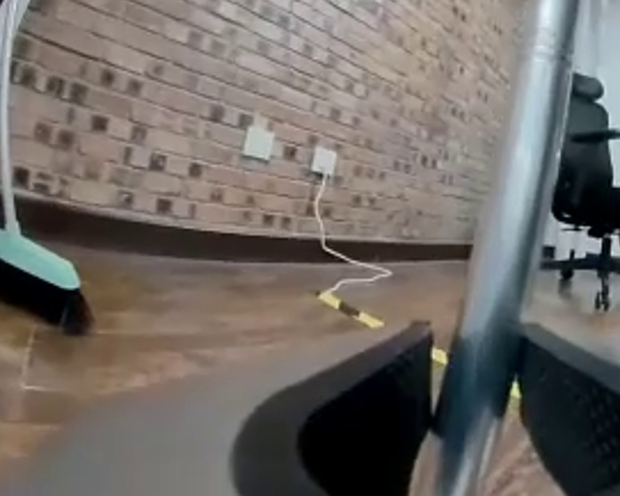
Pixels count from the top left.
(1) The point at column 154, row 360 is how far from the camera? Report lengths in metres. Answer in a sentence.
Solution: The estimated depth of the point at column 154, row 360 from the camera is 0.53 m.
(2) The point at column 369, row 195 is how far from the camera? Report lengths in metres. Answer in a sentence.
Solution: Relative to the camera, the point at column 369, row 195 sits at a depth of 1.40 m.
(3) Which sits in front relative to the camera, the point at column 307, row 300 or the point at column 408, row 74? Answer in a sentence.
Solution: Looking at the point at column 307, row 300 and the point at column 408, row 74, what sits nearer the lens is the point at column 307, row 300.
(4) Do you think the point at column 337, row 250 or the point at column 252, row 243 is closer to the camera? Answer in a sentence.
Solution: Between the point at column 337, row 250 and the point at column 252, row 243, the lens is nearest to the point at column 252, row 243.
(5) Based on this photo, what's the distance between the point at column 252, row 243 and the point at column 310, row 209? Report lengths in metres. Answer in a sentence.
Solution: The straight-line distance between the point at column 252, row 243 and the point at column 310, row 209 is 0.24 m.
